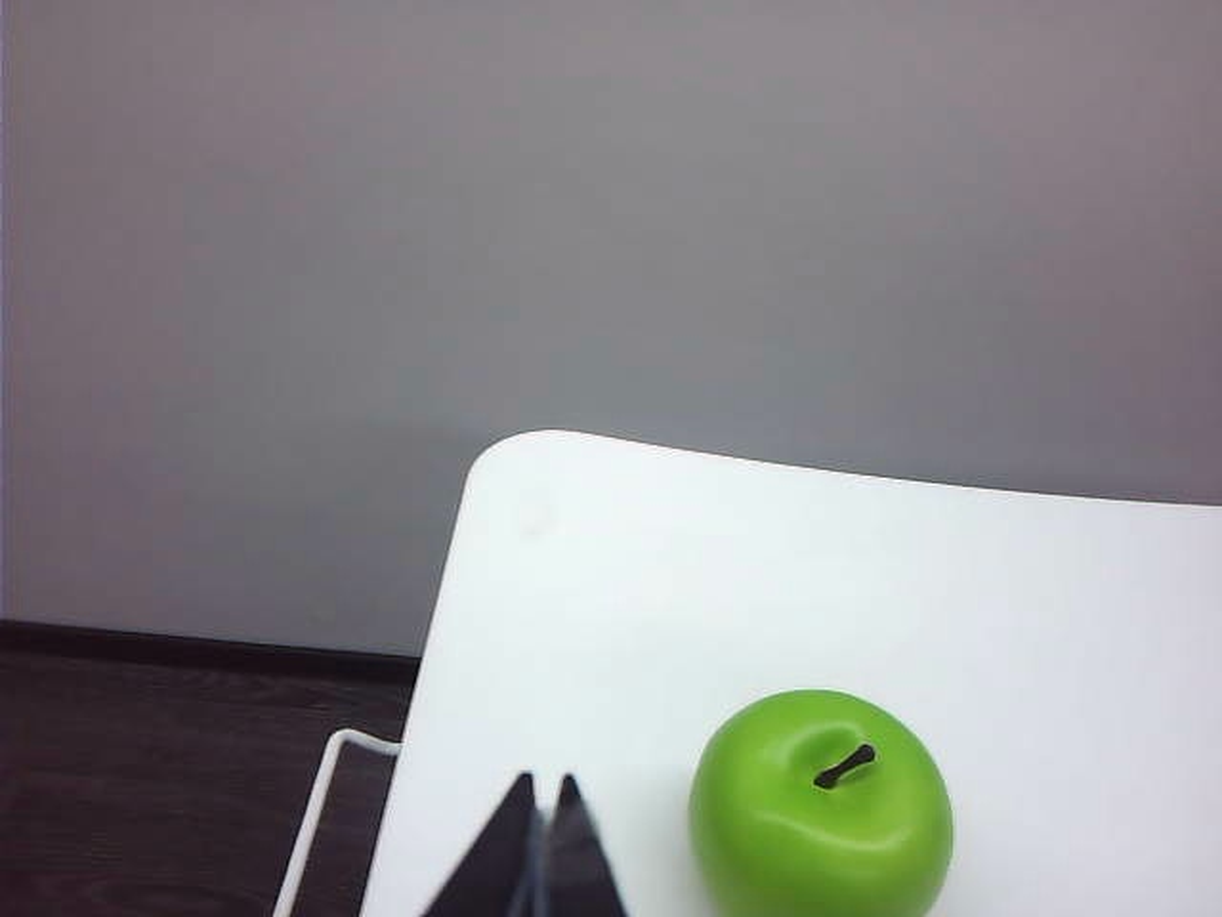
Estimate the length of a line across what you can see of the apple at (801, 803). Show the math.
Actual span ≈ 7.7 cm
Edges: (690, 803), (949, 803)
Span in the image = 949 − 690 = 259 px
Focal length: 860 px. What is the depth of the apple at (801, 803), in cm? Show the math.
Distance from the camera = focal length × actual span / span in the image = 860 × 7.7 / 259 = 25.6 cm
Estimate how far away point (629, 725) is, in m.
0.34
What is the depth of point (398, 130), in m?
0.69
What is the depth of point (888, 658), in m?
0.38
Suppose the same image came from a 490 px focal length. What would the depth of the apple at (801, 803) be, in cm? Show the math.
Distance from the camera = focal length × actual span / span in the image = 490 × 7.7 / 259 = 14.6 cm
